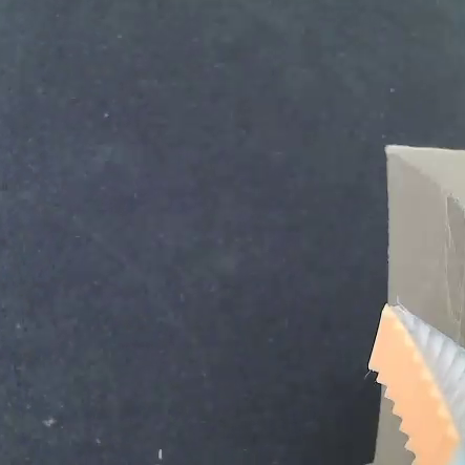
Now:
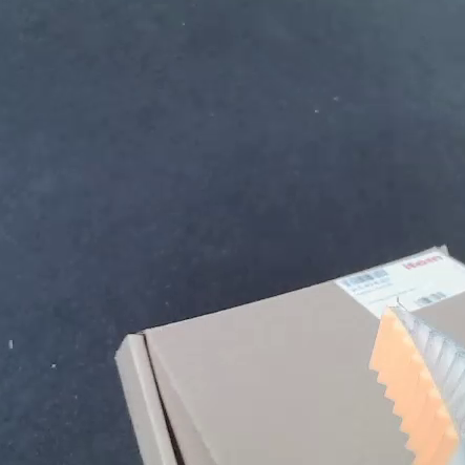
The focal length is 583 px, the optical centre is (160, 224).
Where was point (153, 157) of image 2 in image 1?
[356, 252]
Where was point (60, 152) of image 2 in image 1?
[253, 224]
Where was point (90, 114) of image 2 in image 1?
[292, 182]
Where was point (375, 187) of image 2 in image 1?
out of view
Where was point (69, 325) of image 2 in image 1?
[236, 443]
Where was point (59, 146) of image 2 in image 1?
[253, 216]
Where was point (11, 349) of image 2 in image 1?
[160, 462]
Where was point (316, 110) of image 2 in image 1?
out of view
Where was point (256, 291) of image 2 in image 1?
hidden
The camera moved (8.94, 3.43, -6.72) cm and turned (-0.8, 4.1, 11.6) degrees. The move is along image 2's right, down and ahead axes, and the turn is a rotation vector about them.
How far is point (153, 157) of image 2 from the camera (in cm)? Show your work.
Match in image 1: (356, 252)
Lens distortion: too large to triangulate
Depth ≈ 37.3 cm
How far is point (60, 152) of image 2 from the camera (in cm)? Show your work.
Match in image 1: (253, 224)
Lens distortion: small
With the camera's turn undone = (253, 224) rotated by (0.8, -4.1, -11.6) degrees = (208, 202)
Parallax in x = 208 - 60 = 148 px
Pixels from centre = 208 - 160 = 48 px
Depth = (focal length * move right - pixels from centre * move ahead) / parallax = (583 * 8.94 - 48 * (-6.72)) / 148 = (5212.02 - (-322.56)) / 148 = 5534.58 / 148 = 37.4 cm
